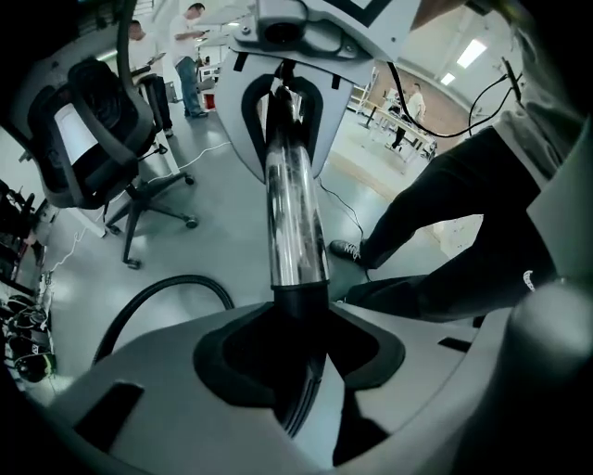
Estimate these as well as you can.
Query: What is the depth value of the black cuff near column 298, row 307 in cm? Return JSON.
Result: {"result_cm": 8.4}
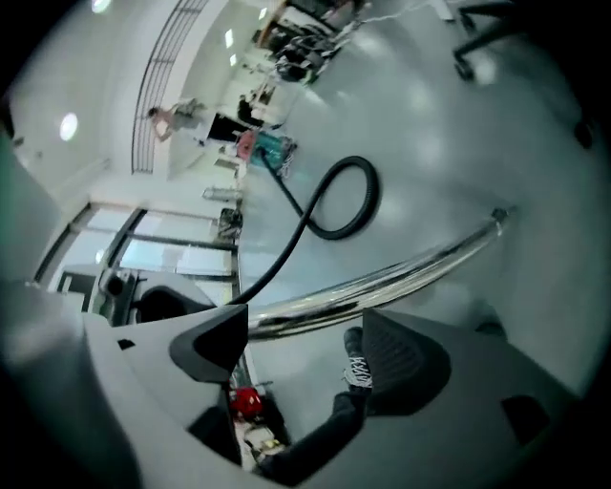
Query: What is the depth value of pixel column 215, row 245 in cm? Return JSON.
Result: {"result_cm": 287.8}
